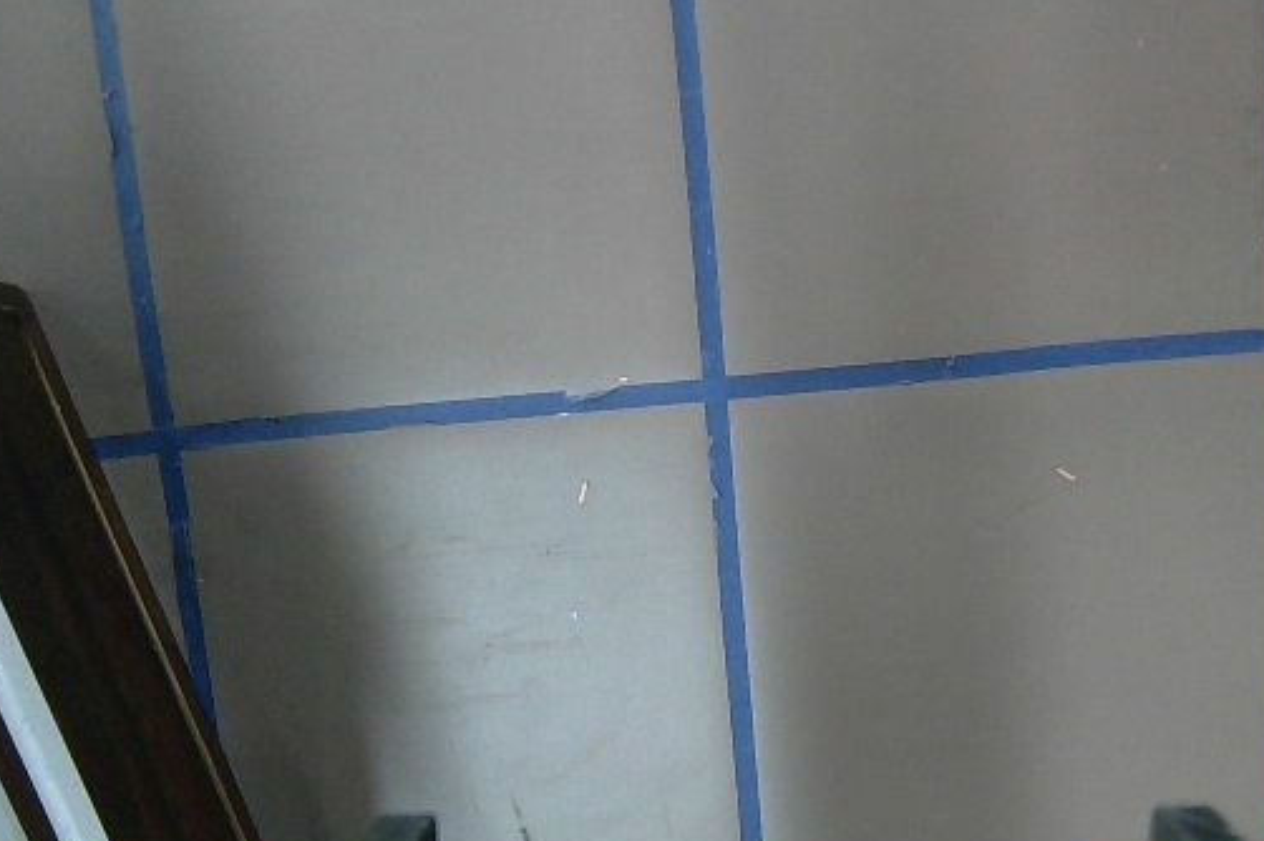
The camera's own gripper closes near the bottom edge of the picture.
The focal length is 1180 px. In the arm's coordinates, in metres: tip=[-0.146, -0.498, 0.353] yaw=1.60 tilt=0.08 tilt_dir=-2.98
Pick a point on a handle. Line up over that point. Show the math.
Handle: at (31, 736)
Spot straight below the gripper: (763, 542)
Gap right in the picture: about -0.220 m
Gap up in the picture: about -0.037 m
Picture right, in the arm's axes = (cos(yaw), sin(yaw)) = (cos(1.60), sin(1.60)) = (-0.029, 1.000)
Picture up, in the arm's axes = (-sin(yaw), cos(yaw)) = (-1.000, -0.029)
Move = gap right * picture right + gap up * picture up = -0.220 * (-0.029, 1.000) + (-0.037) * (-1.000, -0.029) = (0.043, -0.219) m
Target = tip + move = (-0.146, -0.498) + (0.043, -0.219) = (-0.103, -0.717) m
Length of the move = sqrt(0.043^2 + (-0.219)^2) = 0.223 m
Lined up before the move (within 0.02 m)? 0.223 >= 0.02, so no
